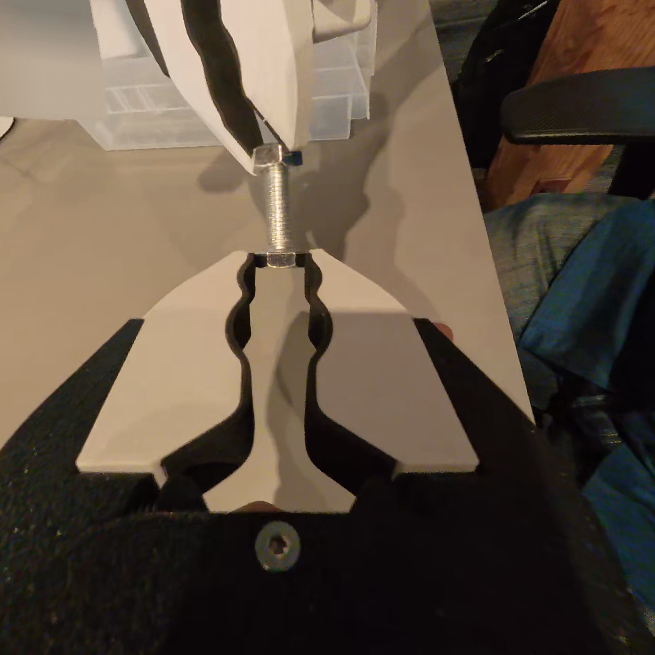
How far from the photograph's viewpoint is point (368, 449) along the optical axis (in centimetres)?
6.9

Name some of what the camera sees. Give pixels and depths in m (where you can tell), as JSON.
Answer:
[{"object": "silver threaded metal bolt", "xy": [276, 210], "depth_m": 0.126}, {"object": "smooth grey-beige worktop", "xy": [28, 271], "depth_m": 0.317}, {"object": "clear plastic compartment box", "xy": [341, 95]}, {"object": "black chair armrest", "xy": [614, 105], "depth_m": 0.383}]

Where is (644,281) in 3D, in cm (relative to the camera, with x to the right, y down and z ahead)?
(29.3, -4.7, 39.1)

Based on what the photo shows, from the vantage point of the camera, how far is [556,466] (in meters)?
0.070

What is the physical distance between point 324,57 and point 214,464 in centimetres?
29.2

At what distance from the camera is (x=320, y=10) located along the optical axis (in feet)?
0.357

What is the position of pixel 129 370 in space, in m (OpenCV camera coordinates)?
(-0.042, 0.009, 0.077)

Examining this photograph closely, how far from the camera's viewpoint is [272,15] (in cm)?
9.5

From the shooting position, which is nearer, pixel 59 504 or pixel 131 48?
pixel 59 504

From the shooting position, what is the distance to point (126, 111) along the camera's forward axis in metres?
0.313

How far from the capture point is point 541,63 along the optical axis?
34.04 inches

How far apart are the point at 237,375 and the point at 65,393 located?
34mm

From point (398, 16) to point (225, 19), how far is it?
414mm

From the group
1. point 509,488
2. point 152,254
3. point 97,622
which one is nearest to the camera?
point 97,622

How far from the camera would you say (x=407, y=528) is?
56 millimetres

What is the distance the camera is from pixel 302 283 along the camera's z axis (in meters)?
0.293

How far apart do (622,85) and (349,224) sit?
328mm

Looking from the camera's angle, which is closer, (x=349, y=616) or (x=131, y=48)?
(x=349, y=616)
